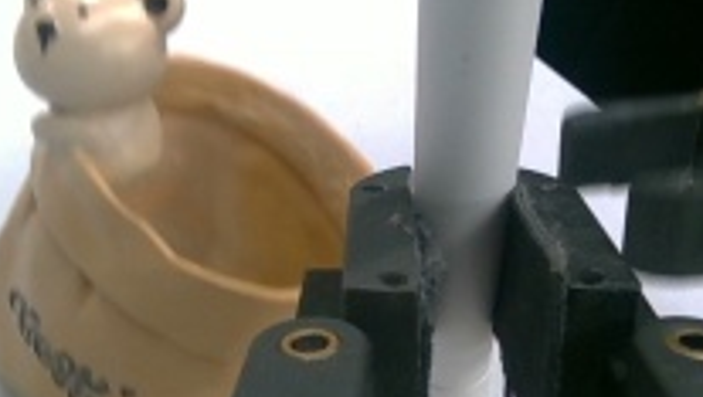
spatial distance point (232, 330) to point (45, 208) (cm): 4.5
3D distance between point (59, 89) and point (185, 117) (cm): 5.4
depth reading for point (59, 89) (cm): 13.6
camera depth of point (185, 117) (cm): 18.9
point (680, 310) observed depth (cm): 34.1
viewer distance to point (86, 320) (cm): 14.6
